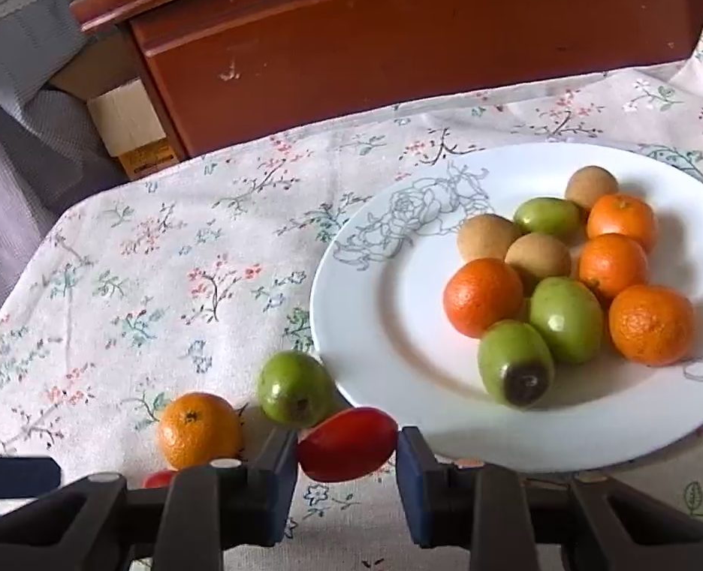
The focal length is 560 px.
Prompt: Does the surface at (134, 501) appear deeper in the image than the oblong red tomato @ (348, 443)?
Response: no

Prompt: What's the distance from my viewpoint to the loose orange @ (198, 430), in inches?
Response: Roughly 7.9 inches.

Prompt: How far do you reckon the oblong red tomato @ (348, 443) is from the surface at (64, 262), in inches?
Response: Roughly 13.4 inches in a straight line.

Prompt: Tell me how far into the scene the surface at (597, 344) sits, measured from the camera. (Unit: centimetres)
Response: The surface at (597, 344) sits about 18.9 centimetres away.

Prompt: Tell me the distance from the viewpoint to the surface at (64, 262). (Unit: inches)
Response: I'd estimate 15.4 inches.

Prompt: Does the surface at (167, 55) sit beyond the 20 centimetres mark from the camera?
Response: yes

